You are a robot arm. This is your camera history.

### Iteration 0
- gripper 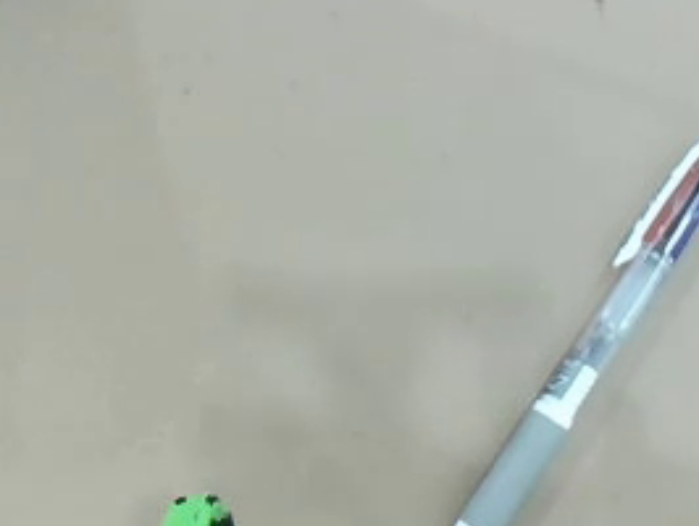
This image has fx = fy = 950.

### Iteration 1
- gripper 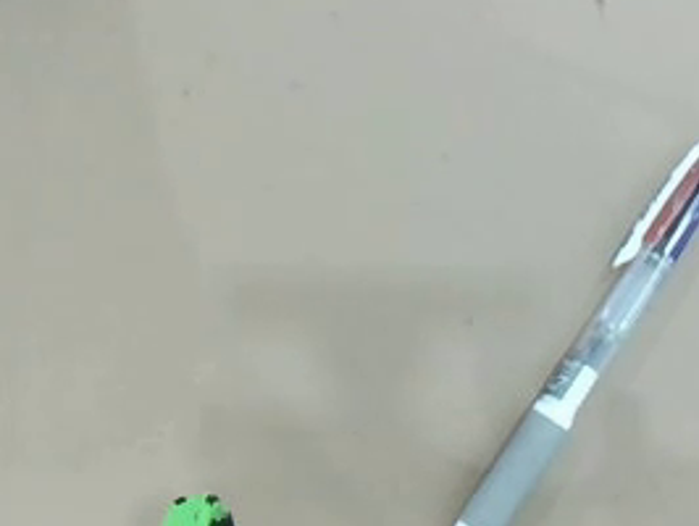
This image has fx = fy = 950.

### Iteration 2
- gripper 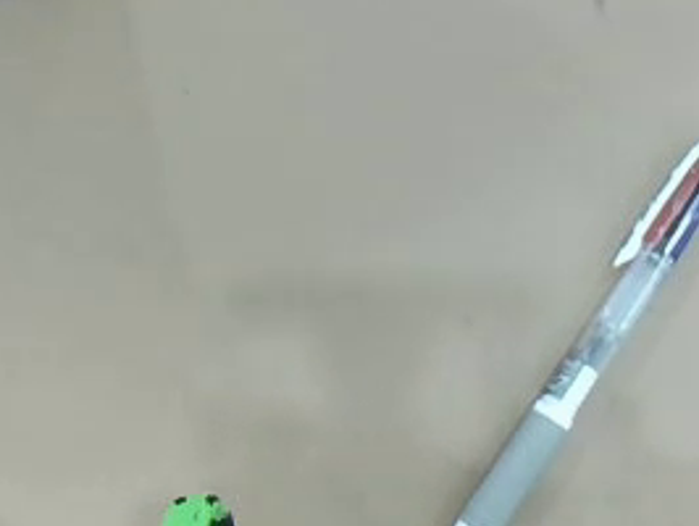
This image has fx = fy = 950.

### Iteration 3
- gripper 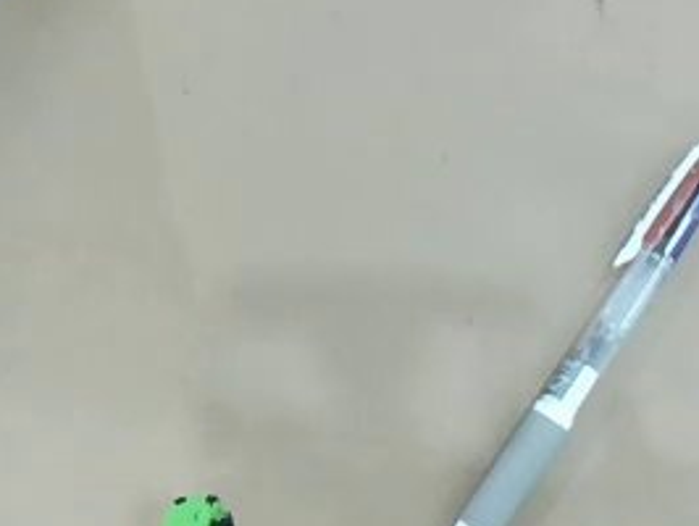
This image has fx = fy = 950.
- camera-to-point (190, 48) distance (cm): 25.6
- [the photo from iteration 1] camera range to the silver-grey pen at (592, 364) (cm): 23.7
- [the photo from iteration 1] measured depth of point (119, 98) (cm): 25.5
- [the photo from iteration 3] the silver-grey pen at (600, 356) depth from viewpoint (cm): 23.7
